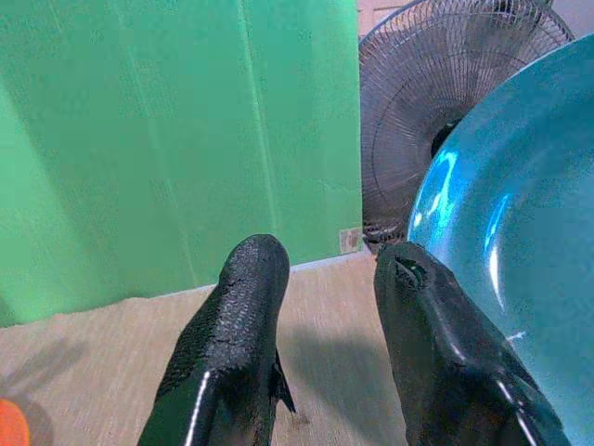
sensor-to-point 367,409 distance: 24.7 centimetres.
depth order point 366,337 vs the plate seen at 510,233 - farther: Point 366,337.
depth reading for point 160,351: 31.6 centimetres.
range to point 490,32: 57.1 centimetres.
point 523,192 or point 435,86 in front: Point 523,192.
